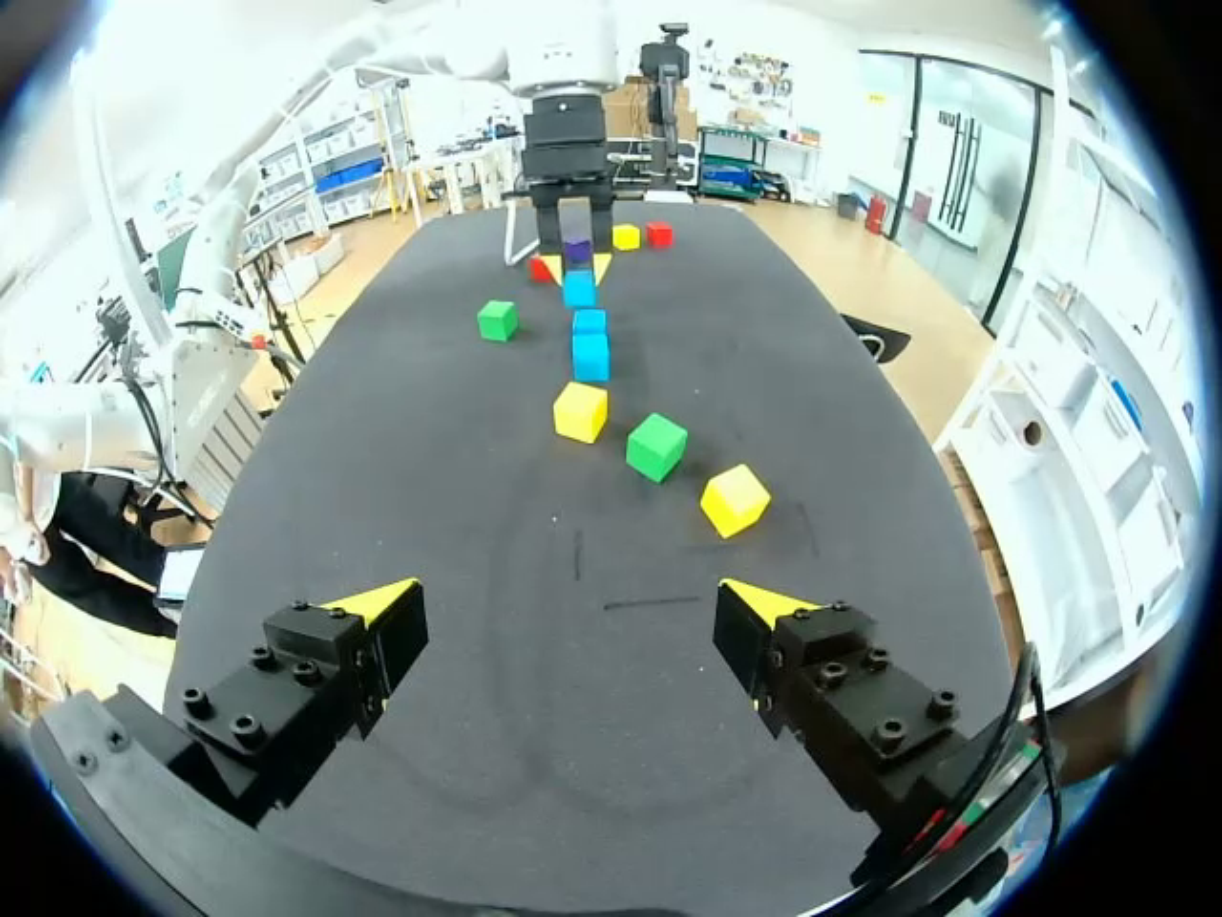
The green cube at pixel 659,440 or the light-blue cube at pixel 592,352: which one is farther away from the camera?
A: the light-blue cube
B: the green cube
A
Compared to 60 mm, is the green cube at pixel 659,440 wider?
A: No
B: Yes
A
What's the actual width across the yellow cube at pixel 579,411?
A: 77 mm
B: 38 mm
C: 159 mm
B
How much distance separates the camera from the yellow cube at pixel 579,411?
A: 288 mm
B: 152 mm
A
